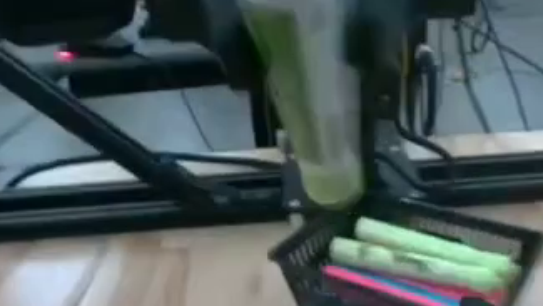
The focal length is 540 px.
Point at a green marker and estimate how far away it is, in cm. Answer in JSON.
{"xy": [375, 233], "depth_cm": 39.0}
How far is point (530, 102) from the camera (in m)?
3.110
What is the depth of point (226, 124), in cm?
82.6
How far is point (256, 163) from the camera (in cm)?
58.4
